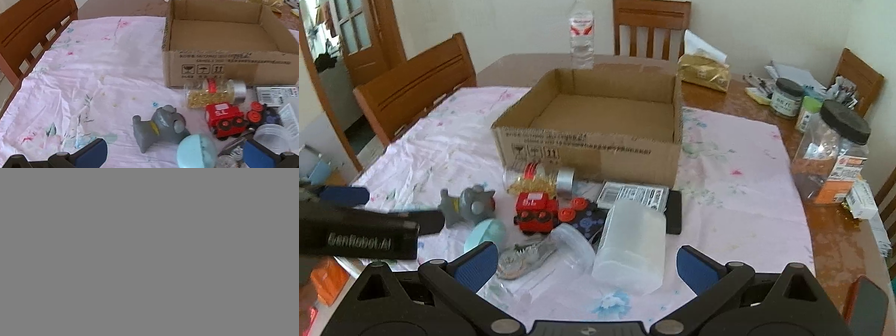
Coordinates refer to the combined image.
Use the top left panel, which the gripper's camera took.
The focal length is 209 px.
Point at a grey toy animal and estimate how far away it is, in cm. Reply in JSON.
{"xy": [161, 127], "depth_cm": 26.4}
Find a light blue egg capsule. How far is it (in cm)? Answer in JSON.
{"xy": [196, 158], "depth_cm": 24.2}
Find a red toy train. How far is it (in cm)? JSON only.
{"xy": [224, 119], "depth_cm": 28.4}
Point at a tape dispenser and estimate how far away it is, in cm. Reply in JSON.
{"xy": [229, 162], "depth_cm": 25.2}
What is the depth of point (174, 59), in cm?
31.4
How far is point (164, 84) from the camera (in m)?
0.355
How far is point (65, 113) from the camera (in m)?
0.311
